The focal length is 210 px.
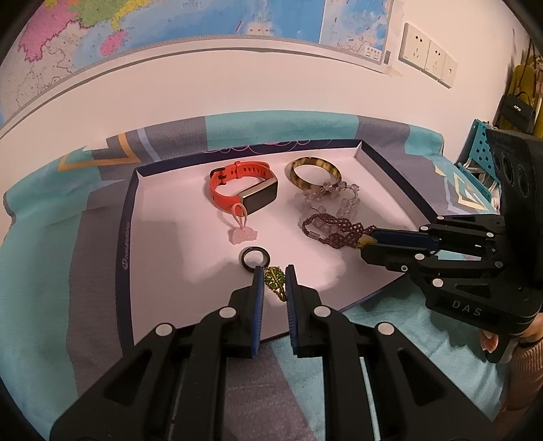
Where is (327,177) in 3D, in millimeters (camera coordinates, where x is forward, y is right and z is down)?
(239, 65, -49)

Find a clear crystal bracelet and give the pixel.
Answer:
(331, 198)

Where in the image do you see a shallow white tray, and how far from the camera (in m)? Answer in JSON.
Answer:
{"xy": [163, 217], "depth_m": 0.175}

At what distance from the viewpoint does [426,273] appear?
101 millimetres

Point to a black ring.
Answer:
[255,259]

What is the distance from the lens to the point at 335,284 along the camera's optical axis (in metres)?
0.152

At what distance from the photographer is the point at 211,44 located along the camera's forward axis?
7.03 inches

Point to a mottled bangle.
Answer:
(315, 171)

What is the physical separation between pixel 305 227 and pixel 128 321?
157 mm

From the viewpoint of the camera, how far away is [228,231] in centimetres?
17.4

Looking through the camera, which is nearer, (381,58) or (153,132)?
(153,132)

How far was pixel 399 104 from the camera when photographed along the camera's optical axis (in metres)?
0.327

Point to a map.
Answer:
(135,34)

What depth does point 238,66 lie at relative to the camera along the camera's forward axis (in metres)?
0.213

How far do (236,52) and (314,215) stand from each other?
8.76 inches

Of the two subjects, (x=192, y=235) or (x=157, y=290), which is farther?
(x=192, y=235)

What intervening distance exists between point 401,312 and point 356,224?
0.300ft

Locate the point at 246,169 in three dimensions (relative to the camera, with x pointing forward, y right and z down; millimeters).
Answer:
(219, -28, -53)

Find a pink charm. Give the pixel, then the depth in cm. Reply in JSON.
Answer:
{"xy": [243, 233], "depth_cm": 17.2}

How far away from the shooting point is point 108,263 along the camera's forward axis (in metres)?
0.137

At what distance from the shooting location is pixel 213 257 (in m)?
0.156

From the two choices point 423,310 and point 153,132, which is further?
point 153,132

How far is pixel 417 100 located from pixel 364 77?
0.183 metres
